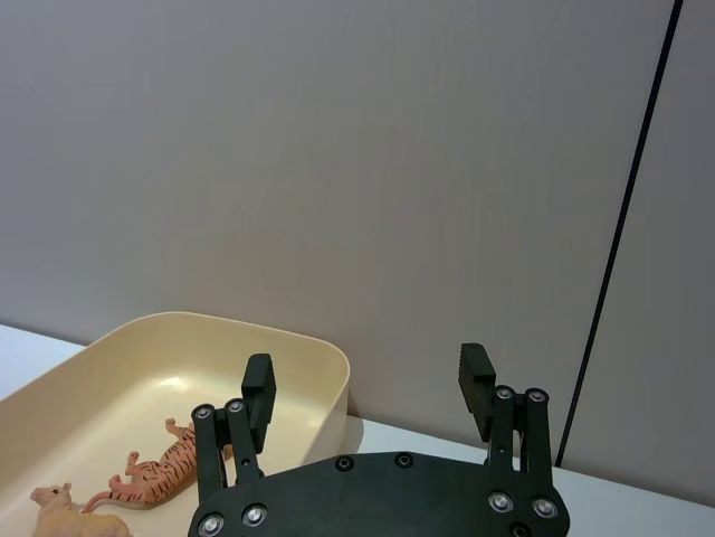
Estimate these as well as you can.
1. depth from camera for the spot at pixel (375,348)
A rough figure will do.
~0.40 m
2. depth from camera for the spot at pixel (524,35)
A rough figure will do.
~0.26 m
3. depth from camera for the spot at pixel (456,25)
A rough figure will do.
~0.27 m
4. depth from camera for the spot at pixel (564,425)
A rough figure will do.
~0.36 m
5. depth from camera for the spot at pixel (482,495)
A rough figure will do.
~0.11 m
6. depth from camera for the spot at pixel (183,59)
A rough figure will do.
~0.34 m
